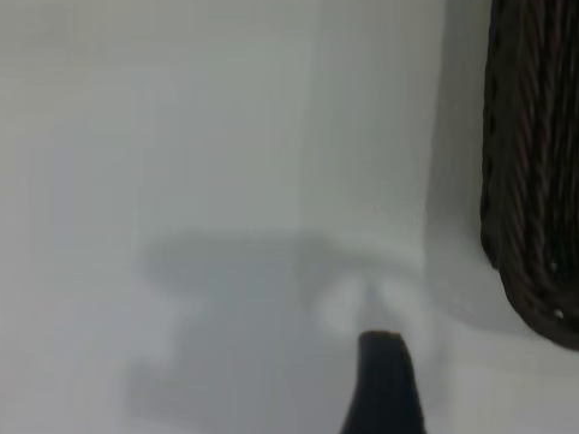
The 3D distance between the spot at column 463, row 406 and the spot at column 37, row 192 comes to 246 mm.
The straight-line distance between the spot at column 24, row 129 and the spot at column 332, row 75 is 163 mm.
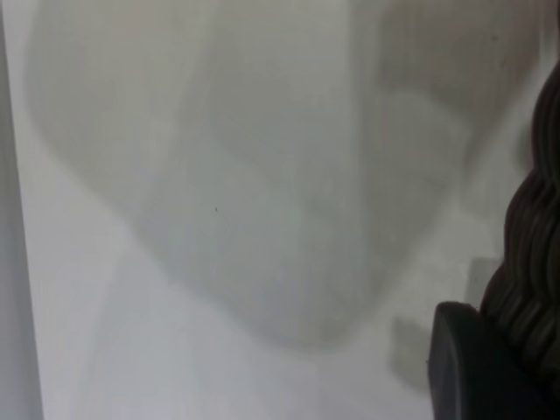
The 3D distance between the spot at column 329, row 404 and the spot at column 481, row 76 comes to 136 mm.
The straight-line distance between the spot at column 11, row 232 and the spot at column 83, row 337 is 78 mm.
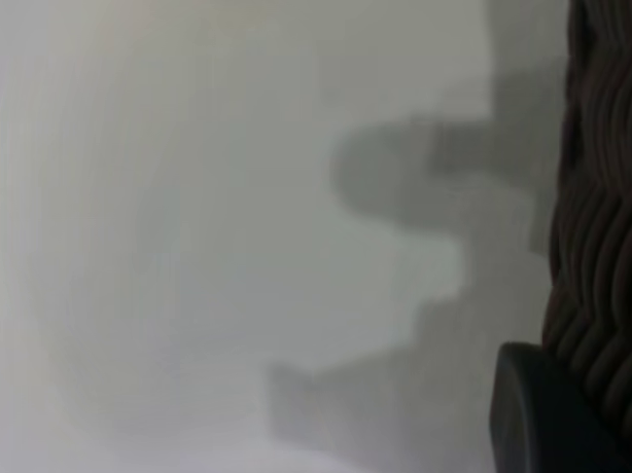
The 3D distance between the spot at column 56, row 368 and the spot at column 361, row 195 comes to 123 mm.
The straight-line distance between the spot at column 93, row 239 and the spot at column 363, row 28 is 111 mm.
